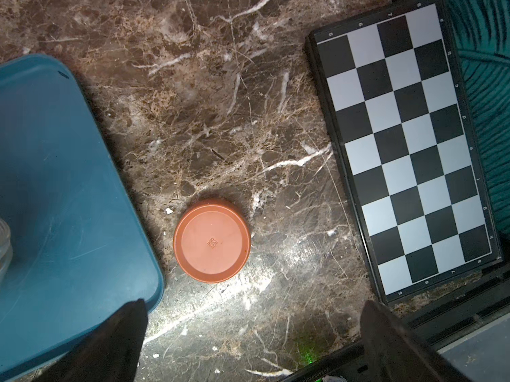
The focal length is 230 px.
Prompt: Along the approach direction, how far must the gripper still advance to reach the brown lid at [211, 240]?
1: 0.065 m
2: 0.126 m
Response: 2

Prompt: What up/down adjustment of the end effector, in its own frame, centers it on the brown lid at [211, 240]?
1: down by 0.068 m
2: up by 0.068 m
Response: 1

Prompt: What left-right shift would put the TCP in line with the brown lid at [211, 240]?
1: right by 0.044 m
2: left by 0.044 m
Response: 2

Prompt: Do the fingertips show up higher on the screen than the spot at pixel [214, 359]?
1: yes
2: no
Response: 1

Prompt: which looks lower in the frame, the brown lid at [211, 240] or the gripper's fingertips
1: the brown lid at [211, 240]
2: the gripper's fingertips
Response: 2

